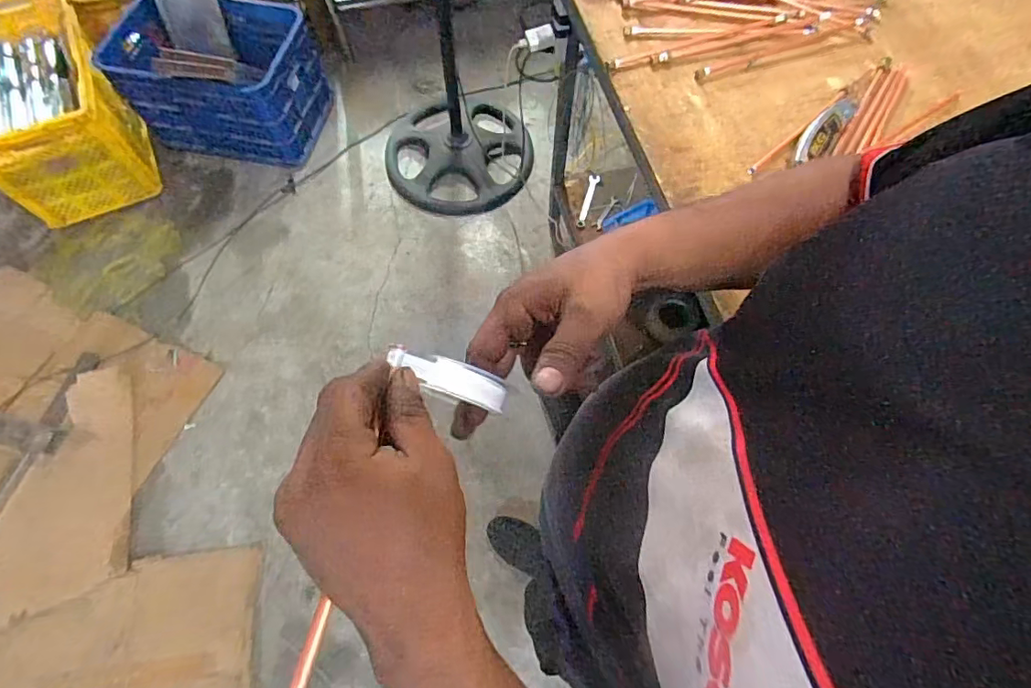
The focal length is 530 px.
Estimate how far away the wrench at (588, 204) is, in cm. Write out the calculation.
Opposite edges: (596, 173), (580, 228)
True size across the line of sight ≈ 15.5 cm
Size in pixels = √((596 - 580)² + (228 - 173)²) = 57 px
Distance from the camera = focal length × true size / size in pixels = 530 × 15.5 / 57 = 144.1 cm
